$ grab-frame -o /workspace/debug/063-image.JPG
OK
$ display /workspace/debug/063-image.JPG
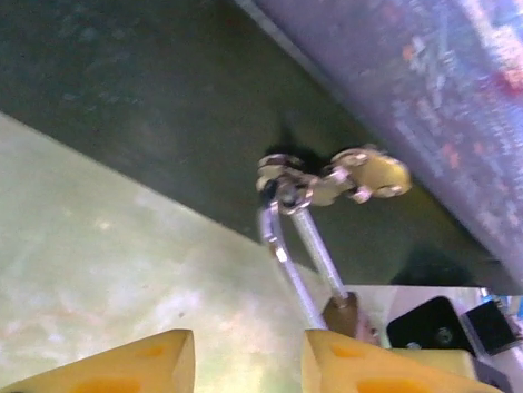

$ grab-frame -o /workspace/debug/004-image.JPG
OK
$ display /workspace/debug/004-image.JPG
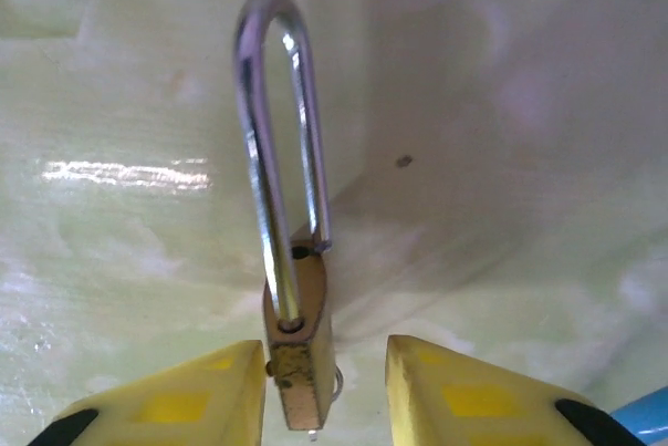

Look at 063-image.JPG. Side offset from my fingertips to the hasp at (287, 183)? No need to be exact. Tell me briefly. Roughly 1 centimeter right for the hasp at (287, 183).
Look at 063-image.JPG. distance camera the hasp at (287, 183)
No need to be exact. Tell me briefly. Approximately 10 centimeters.
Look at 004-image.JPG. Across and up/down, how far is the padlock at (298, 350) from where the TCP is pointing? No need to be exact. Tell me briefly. Move the gripper 1 centimeter left and 1 centimeter up.
